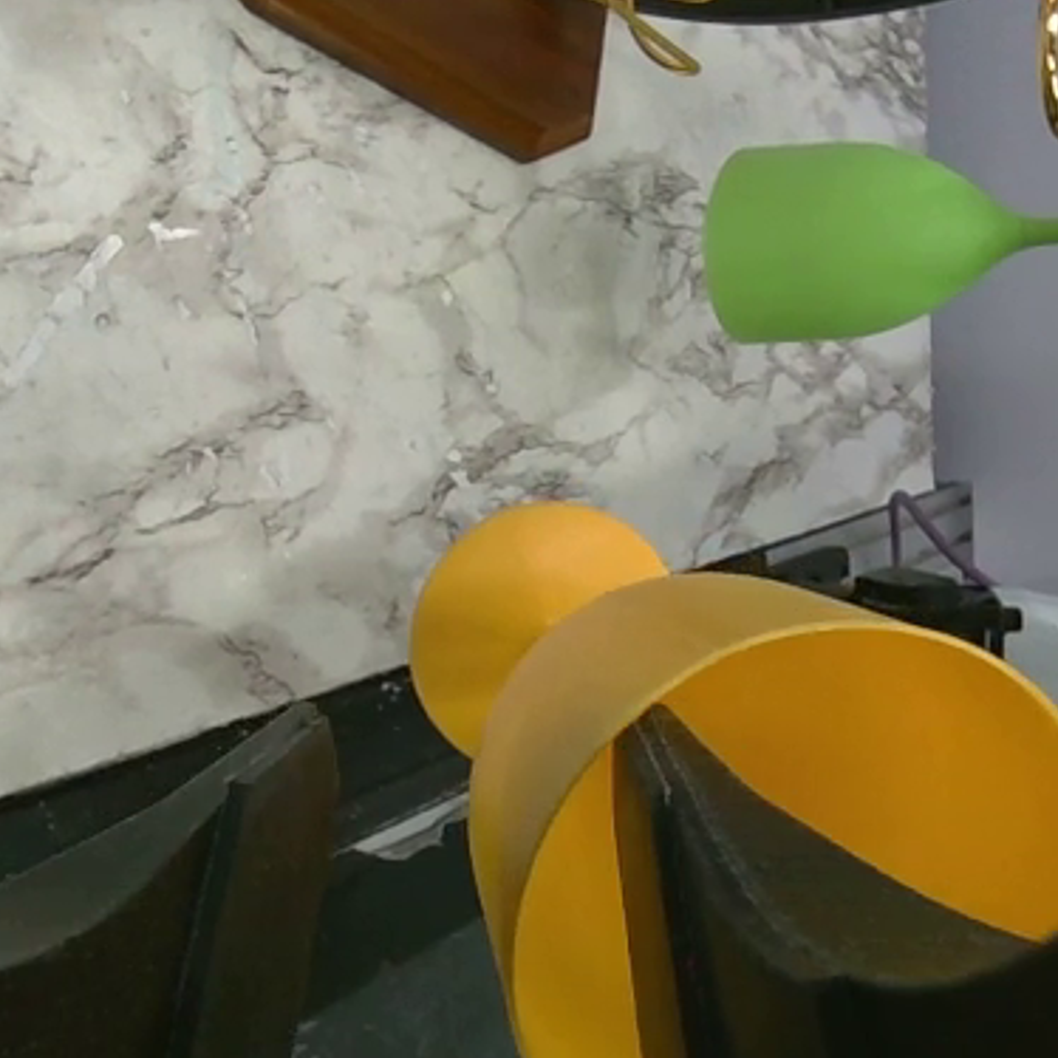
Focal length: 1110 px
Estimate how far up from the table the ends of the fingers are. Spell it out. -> two hundred fifty-one millimetres
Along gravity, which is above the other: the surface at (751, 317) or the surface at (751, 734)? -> the surface at (751, 734)
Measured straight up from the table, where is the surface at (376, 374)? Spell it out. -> zero millimetres
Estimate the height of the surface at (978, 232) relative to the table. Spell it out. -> one hundred eighty-eight millimetres
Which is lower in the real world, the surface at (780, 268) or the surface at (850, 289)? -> the surface at (780, 268)
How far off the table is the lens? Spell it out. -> three hundred fifty-six millimetres
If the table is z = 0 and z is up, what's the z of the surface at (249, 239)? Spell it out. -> zero millimetres
